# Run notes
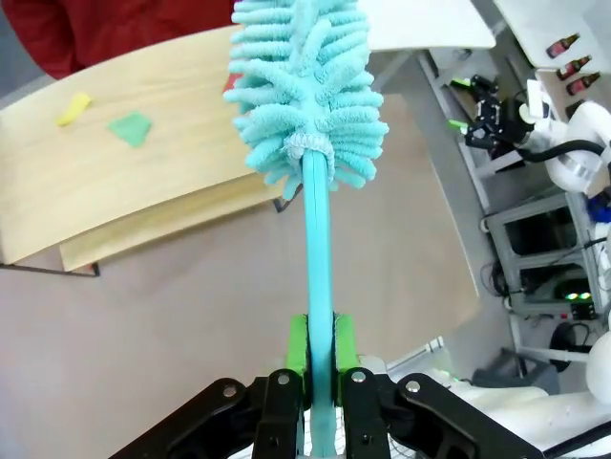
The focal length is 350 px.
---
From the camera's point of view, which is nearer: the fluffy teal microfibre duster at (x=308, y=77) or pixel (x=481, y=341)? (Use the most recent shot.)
The fluffy teal microfibre duster at (x=308, y=77).

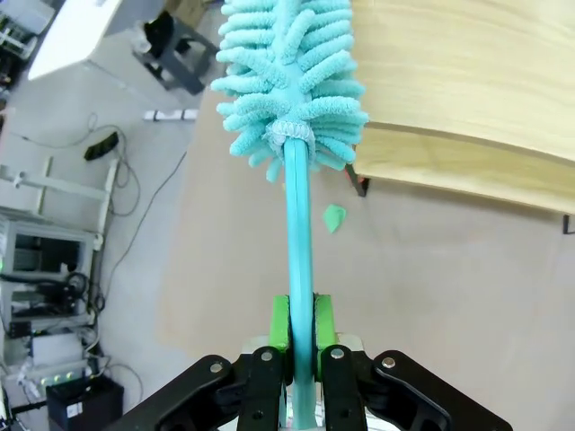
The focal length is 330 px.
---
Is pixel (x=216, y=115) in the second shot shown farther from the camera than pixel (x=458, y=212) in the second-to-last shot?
No.

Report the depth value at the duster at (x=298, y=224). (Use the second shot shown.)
Approx. 12.5 centimeters.

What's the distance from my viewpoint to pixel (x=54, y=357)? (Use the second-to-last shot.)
Approx. 54.4 centimeters.

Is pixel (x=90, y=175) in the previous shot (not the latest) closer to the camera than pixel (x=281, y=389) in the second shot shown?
No.

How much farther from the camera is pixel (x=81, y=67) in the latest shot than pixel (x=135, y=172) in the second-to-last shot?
195.3 centimeters.

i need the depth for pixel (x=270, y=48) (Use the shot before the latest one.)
Approx. 12.3 centimeters.

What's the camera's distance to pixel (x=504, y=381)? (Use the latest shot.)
Approx. 45.2 centimeters.

